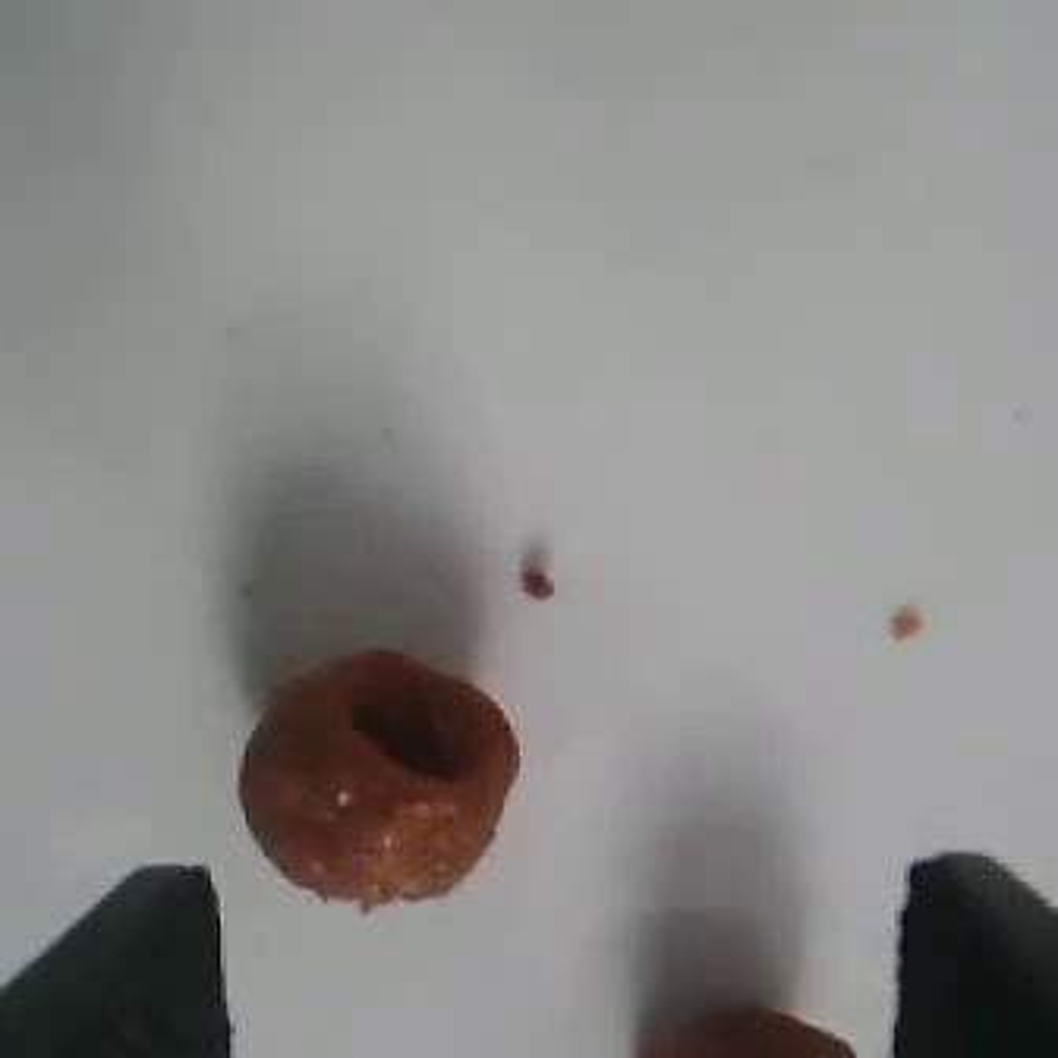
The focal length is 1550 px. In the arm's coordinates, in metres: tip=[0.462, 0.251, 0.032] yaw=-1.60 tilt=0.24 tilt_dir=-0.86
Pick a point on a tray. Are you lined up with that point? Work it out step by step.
Tray: pixel (108, 275)
Where the gripper would land: (508, 837)
Offset right in the picture: about -0.037 m
Offset up in the picture: about 0.051 m
Picture right, in the arm's axes = (cos(yaw), sin(yaw)) = (cos(-1.60), sin(-1.60)) = (-0.029, -1.000)
Picture up, in the arm's axes = (-sin(yaw), cos(yaw)) = (1.000, -0.029)
Move = offset right * picture right + offset up * picture up = -0.037 * (-0.029, -1.000) + 0.051 * (1.000, -0.029) = (0.052, 0.036) m
Goal = tip + move = (0.462, 0.251) + (0.052, 0.036) = (0.514, 0.287) m
Distance to move = sqrt(0.052^2 + 0.036^2) = 0.063 m
Lined up (within 0.02 m)? 0.063 >= 0.02, so no
